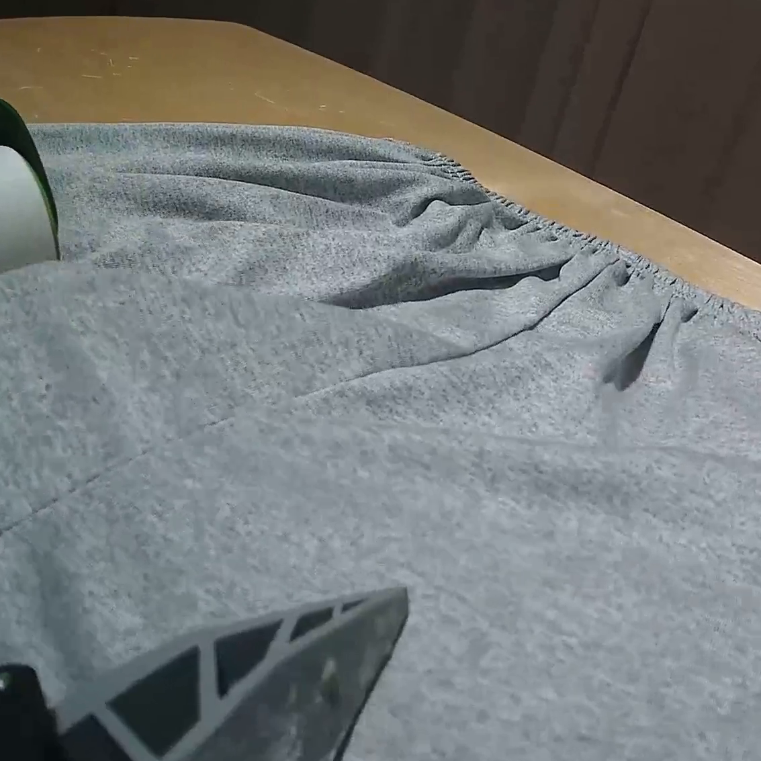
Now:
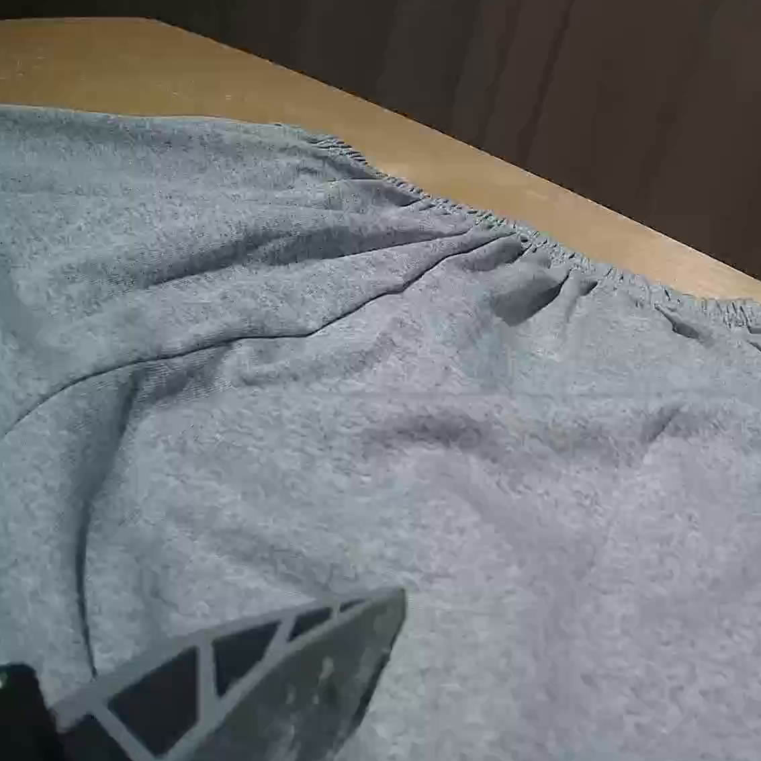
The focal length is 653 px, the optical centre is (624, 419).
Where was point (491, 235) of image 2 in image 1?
[600, 261]
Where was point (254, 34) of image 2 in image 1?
[329, 38]
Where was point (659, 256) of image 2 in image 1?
[746, 280]
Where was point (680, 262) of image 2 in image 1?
out of view
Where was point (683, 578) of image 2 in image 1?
out of view
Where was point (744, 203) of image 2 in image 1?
out of view
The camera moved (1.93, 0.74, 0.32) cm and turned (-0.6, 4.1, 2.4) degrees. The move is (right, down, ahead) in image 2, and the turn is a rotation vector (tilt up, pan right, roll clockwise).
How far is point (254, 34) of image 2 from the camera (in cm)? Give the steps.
Match in image 1: (329, 38)
Lens distortion: too large to triangulate
Depth ≈ 120.2 cm
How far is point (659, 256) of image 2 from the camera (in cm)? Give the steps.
Match in image 1: (746, 280)
Lens distortion: small
With the camera's turn undone = (746, 280) rotated by (0.6, -4.1, -2.4) degrees = (692, 270)
Shift in x = 692 - 659 = 33 px
Pixels from centre = 692 - 624 = 68 px
Depth = (focal length × move right - pixels from centre × move ahead) / shift = (653 × 1.93 - 68 × 0.32) / 33 = (1260.29 - 21.76) / 33 = 1238.53 / 33 = 37.5 cm
